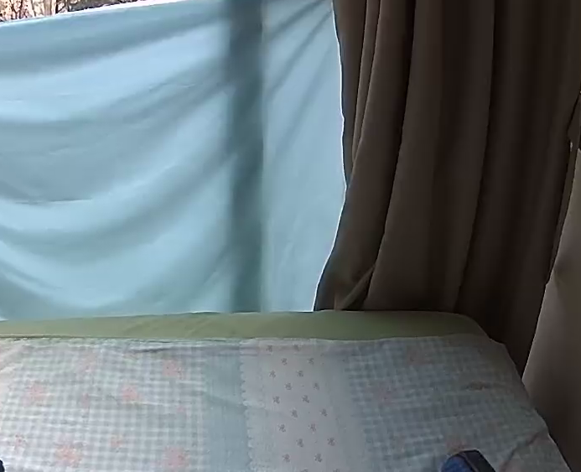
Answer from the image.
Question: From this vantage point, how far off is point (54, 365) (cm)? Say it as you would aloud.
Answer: Eighty-five centimetres

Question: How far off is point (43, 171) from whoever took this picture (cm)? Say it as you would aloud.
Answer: One hundred five centimetres

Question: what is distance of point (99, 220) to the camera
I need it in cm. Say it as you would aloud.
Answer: One hundred twelve centimetres

